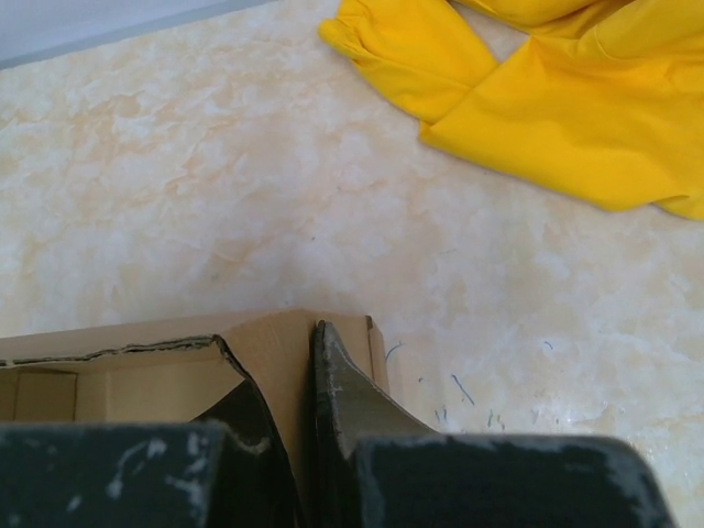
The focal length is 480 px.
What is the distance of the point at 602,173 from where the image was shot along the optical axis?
1.082ft

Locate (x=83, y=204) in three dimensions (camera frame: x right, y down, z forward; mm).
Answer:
(-248, -55, 423)

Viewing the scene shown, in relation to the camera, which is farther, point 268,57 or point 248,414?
point 268,57

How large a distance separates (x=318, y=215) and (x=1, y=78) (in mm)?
390

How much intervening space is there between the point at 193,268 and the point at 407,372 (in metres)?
0.192

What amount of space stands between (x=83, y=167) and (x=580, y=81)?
1.419 ft

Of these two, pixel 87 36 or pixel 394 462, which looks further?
pixel 87 36

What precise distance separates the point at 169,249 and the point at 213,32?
8.59 inches

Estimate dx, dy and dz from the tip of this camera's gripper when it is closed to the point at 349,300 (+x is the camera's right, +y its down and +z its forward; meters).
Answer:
(0.010, 0.007, 0.214)

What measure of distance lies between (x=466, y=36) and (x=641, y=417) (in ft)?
1.005

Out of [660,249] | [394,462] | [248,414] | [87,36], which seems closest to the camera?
[394,462]

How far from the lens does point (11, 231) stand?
0.427 meters

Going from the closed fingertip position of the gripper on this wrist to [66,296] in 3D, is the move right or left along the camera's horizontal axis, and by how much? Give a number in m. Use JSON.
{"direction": "left", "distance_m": 0.238}

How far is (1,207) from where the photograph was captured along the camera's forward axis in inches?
17.17

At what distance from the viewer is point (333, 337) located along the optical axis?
0.426 feet

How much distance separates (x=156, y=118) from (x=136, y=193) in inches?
2.97

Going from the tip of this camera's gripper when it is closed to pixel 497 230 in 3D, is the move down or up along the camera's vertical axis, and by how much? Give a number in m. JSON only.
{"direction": "up", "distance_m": 0.046}

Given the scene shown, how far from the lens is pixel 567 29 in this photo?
379mm

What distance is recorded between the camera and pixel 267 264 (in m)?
0.380

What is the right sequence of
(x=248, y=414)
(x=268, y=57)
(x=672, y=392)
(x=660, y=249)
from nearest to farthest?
(x=248, y=414), (x=672, y=392), (x=660, y=249), (x=268, y=57)

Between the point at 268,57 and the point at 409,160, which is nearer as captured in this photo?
the point at 409,160

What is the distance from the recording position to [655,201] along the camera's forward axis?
32.8 cm

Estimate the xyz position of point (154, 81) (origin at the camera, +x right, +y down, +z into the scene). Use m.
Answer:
(-0.190, -0.175, 0.446)

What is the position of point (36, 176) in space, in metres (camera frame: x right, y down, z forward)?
(-0.305, -0.084, 0.439)

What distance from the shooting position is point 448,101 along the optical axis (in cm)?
37.0

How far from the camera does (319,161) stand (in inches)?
15.62

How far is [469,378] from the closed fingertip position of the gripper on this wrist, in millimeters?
218
